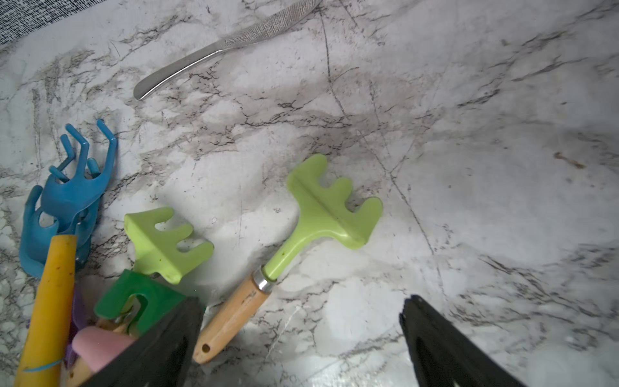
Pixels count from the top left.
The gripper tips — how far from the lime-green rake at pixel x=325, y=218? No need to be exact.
7 centimetres
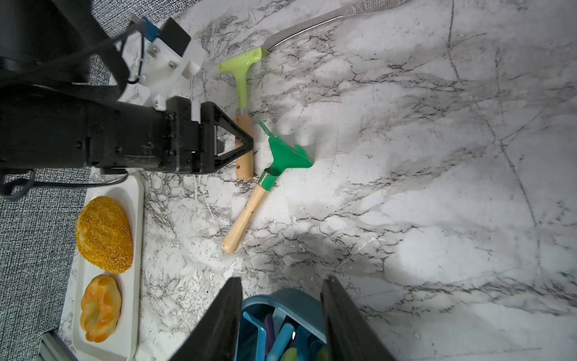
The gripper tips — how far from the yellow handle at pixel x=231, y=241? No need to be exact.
18 centimetres
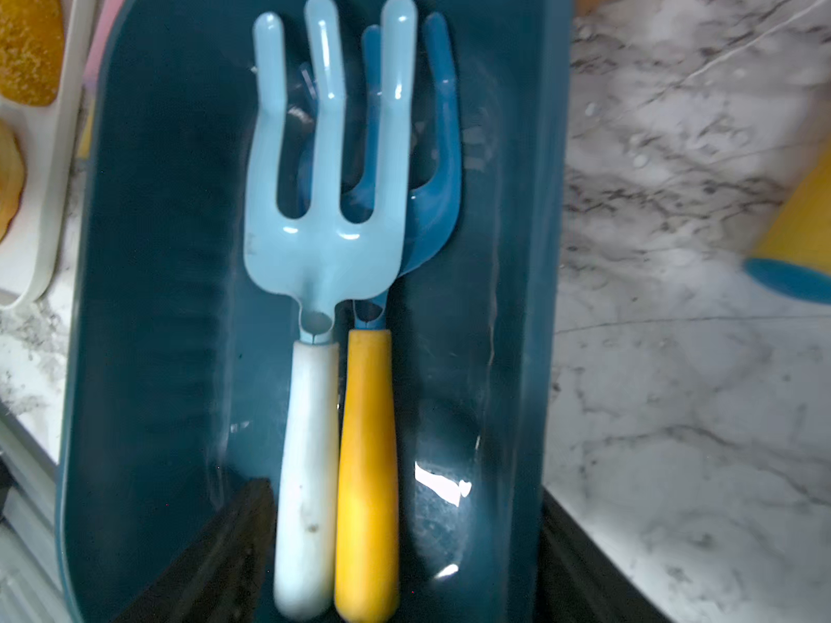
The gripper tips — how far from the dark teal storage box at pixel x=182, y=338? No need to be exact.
11 centimetres
